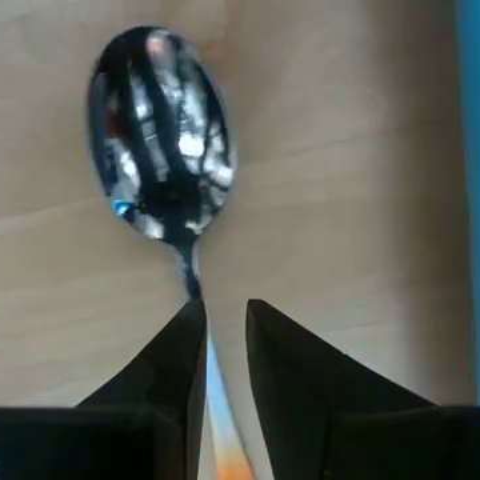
Gripper needs to go left or right to reach the spoon at x=163, y=134? Format: JSON
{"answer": "left"}
Please report the up or down distance, in the wrist camera image, between the gripper's pointing line and the spoon at x=163, y=134. [centimetres] Roughly is fine. Format: JSON Positive means down.
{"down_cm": -4}
